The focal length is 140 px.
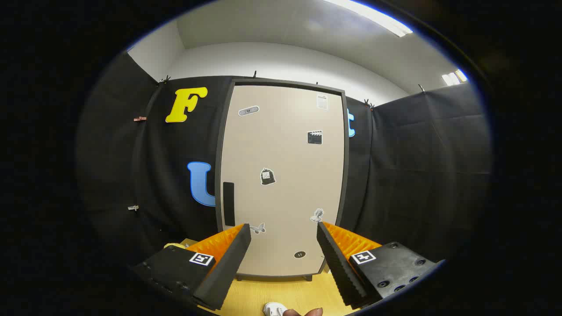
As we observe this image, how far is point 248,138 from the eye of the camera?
1.208 ft

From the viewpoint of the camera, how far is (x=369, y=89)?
120.7cm

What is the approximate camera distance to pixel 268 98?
0.38 m

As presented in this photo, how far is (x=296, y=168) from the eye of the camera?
383mm

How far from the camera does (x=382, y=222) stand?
2.788 ft

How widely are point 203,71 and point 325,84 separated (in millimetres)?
1053

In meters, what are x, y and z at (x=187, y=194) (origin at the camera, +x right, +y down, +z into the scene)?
(-0.605, 0.220, 0.731)

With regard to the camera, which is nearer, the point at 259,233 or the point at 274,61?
the point at 259,233

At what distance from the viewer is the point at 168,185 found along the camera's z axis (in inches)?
27.25

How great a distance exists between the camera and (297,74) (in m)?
1.00

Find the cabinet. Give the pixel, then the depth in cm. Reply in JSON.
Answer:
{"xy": [281, 180], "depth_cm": 37.8}

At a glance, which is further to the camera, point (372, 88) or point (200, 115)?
point (372, 88)

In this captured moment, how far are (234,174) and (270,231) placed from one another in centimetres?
21.4

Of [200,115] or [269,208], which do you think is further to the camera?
[200,115]

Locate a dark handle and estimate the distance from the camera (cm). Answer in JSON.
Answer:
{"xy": [228, 203], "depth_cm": 35.3}

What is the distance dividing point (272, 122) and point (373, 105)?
1.35m

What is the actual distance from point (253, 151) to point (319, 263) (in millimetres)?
504

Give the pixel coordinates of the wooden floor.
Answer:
(281, 294)

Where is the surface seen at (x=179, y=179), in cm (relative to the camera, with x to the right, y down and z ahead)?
(-65.5, 11.4, 72.1)

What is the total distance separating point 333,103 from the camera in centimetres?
40.3
